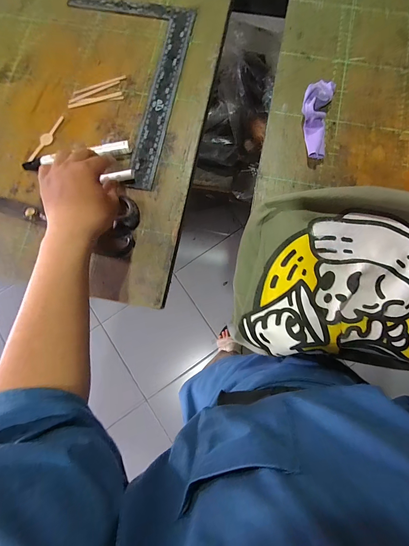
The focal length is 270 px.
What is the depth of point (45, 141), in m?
0.39
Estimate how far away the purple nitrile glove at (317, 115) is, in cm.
37.4
